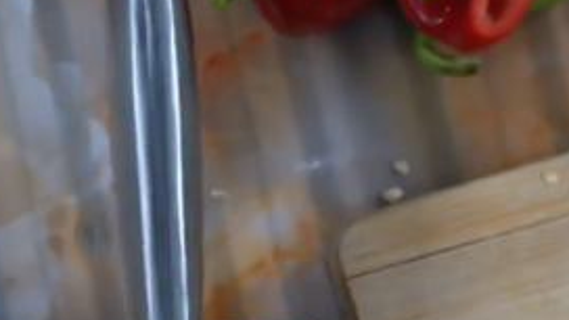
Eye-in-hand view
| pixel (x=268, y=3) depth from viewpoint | 29.8 cm |
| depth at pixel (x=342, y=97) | 33.0 cm |
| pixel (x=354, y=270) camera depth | 30.6 cm |
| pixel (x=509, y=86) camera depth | 33.3 cm |
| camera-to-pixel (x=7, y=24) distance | 32.7 cm |
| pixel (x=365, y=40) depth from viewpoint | 33.2 cm |
